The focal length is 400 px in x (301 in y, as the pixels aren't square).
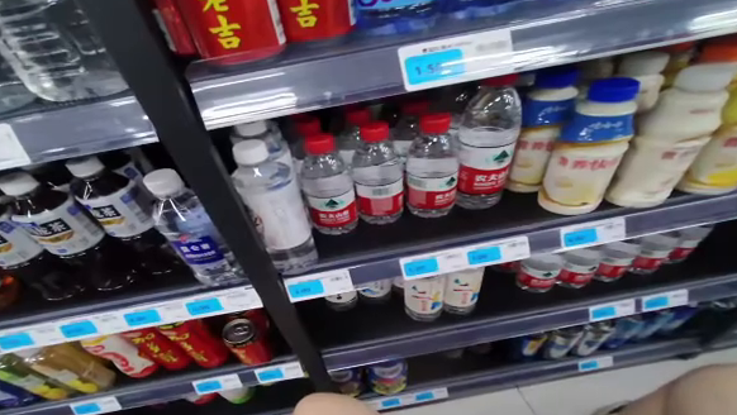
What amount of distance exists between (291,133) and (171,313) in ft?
1.065

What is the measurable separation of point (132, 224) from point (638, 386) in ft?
4.131

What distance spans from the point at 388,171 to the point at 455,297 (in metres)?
0.296

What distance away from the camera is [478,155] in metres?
0.499

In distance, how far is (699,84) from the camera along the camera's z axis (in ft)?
1.451

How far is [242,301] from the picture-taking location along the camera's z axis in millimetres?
455

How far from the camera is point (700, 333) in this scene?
104.7 centimetres

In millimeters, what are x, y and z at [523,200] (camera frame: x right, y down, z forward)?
(227, -11, 656)

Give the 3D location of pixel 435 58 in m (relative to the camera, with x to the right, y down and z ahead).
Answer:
(0.044, -0.137, 0.305)

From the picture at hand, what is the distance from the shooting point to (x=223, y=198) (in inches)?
12.99

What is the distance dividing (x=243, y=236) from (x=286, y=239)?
0.171 ft

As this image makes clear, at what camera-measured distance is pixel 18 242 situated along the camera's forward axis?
14.55 inches

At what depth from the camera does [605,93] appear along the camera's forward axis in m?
0.445

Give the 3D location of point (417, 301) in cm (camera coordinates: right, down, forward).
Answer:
(7.6, 20.4, 65.9)

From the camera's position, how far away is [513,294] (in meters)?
0.825

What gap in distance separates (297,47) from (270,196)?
0.536ft

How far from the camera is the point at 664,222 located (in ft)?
1.823

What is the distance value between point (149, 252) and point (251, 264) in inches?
5.61
